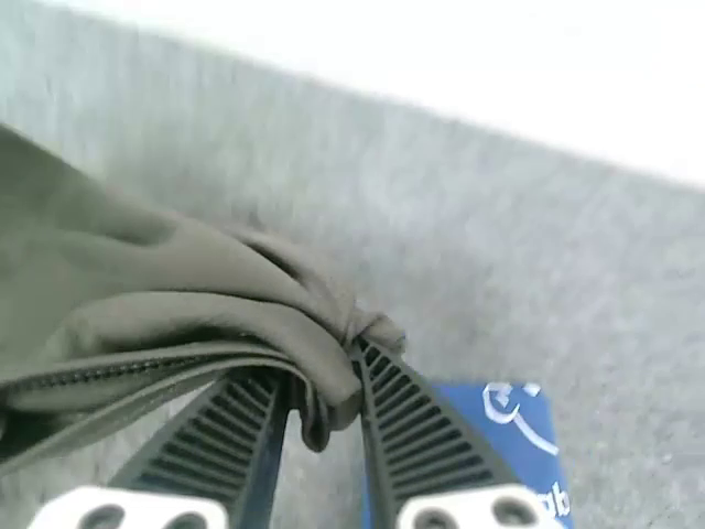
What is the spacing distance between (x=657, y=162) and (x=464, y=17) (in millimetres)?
251

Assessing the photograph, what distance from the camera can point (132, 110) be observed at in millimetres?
428

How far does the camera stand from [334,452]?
0.344m

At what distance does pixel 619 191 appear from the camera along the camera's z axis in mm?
486

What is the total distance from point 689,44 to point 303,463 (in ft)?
1.421

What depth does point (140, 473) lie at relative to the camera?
3.23 inches

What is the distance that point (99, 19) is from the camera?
45.7 cm

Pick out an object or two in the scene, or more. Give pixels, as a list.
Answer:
- folded blue shirt (501, 441)
- olive shirt (165, 298)

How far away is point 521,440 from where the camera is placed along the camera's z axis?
1.143ft

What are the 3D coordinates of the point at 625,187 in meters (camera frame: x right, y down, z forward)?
(0.270, -0.070, 0.489)

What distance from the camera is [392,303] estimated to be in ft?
1.302

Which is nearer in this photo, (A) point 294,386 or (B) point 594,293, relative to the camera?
(A) point 294,386

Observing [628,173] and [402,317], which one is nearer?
[402,317]

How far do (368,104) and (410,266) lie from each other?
0.546ft

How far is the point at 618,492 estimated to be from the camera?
1.206 ft

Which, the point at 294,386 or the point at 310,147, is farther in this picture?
the point at 310,147

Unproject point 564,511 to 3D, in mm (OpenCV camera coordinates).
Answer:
(143, 166, 330)

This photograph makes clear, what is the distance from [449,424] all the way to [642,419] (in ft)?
1.239
